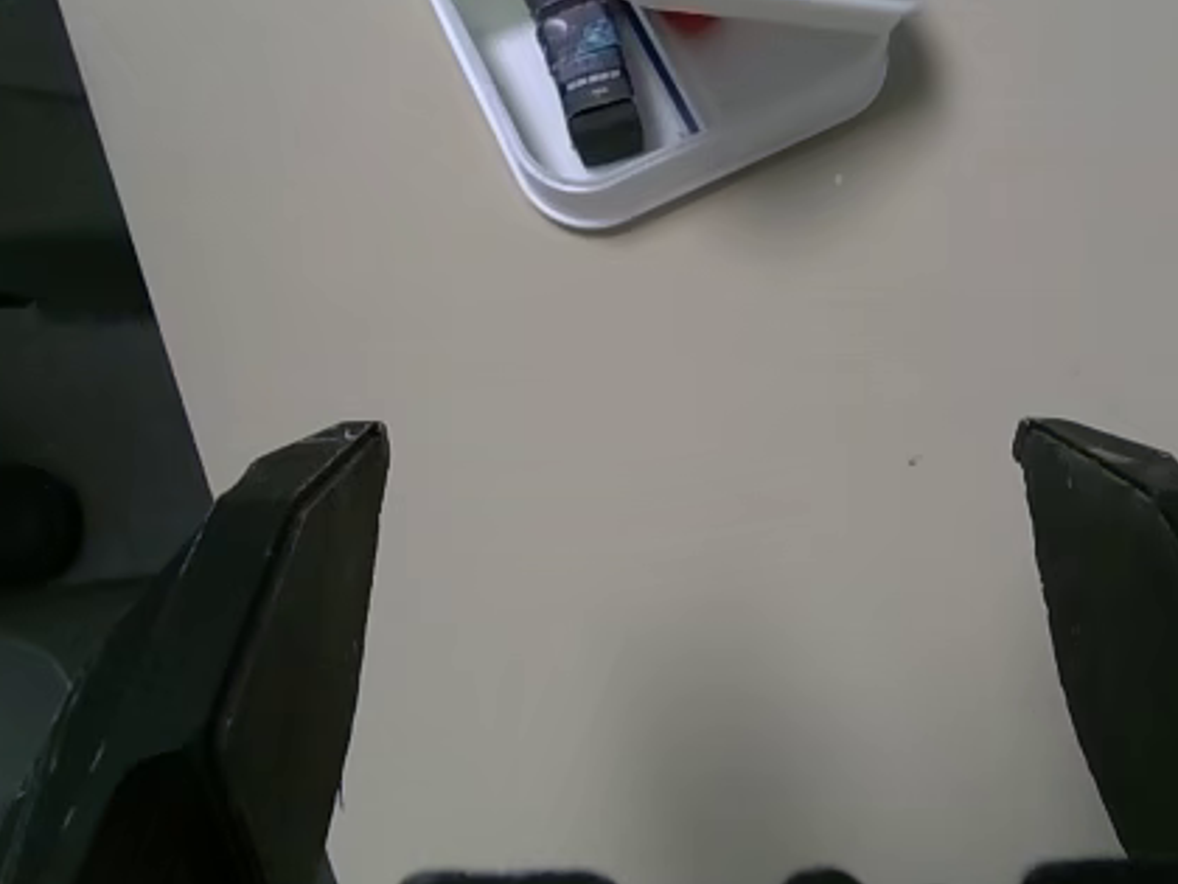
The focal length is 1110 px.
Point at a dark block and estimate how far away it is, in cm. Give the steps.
Location: (584, 32)
Edge pixels: (550, 69), (624, 44)
Span in the image = √((624 − 550)² + (69 − 44)²) = 78 px
Physical span ≈ 1.7 cm
Depth = focal length × physical span ÷ span in the image = 1110 × 1.7 ÷ 78 = 24.2 cm
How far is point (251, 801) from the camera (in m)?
0.080
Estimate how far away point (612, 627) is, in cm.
20.9
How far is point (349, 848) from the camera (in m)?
0.203
